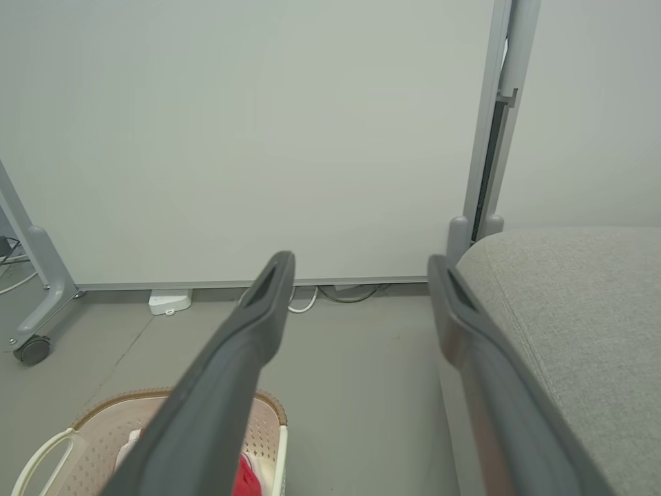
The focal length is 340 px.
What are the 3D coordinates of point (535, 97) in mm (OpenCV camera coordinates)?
(373, -276, 570)

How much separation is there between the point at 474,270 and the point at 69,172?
793 mm

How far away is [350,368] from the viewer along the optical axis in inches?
27.07

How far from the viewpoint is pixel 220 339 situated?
77 mm

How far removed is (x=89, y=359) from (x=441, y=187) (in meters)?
0.839

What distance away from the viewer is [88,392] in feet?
2.253

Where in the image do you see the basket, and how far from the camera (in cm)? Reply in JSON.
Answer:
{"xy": [97, 427], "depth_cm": 48.0}

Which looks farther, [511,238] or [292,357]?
[292,357]

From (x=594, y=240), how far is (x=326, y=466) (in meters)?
0.512

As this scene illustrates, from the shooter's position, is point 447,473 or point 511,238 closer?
point 511,238

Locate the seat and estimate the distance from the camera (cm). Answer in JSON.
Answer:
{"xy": [648, 331], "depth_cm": 25.3}

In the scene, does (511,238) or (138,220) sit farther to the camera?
(138,220)

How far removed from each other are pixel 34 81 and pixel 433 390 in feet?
3.039

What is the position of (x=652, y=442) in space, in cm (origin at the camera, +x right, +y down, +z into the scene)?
(20.7, 12.7, 18.8)

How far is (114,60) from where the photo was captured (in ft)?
1.959

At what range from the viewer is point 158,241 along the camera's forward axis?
790 millimetres

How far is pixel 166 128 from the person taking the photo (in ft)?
2.145

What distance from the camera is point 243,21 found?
552 millimetres

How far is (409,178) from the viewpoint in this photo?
67.3 cm
